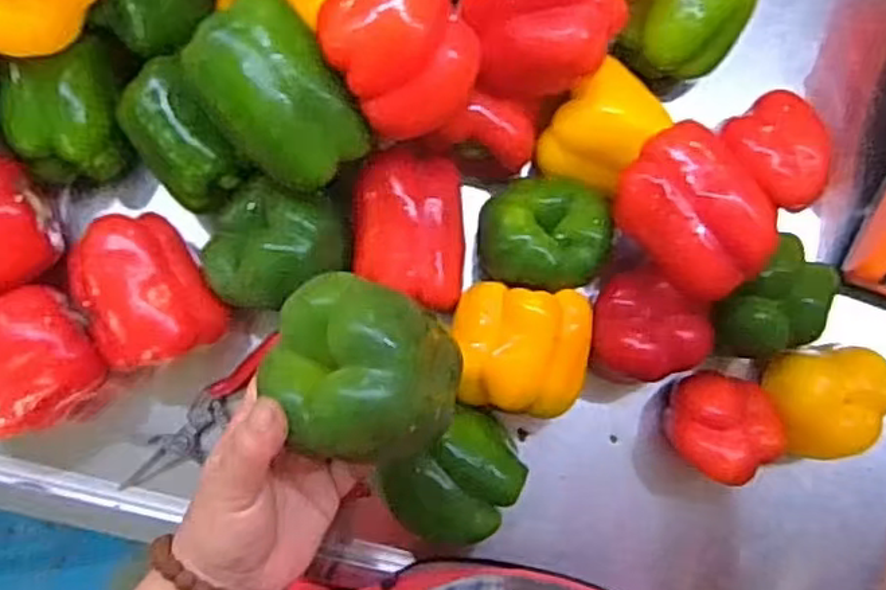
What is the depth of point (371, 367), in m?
0.36
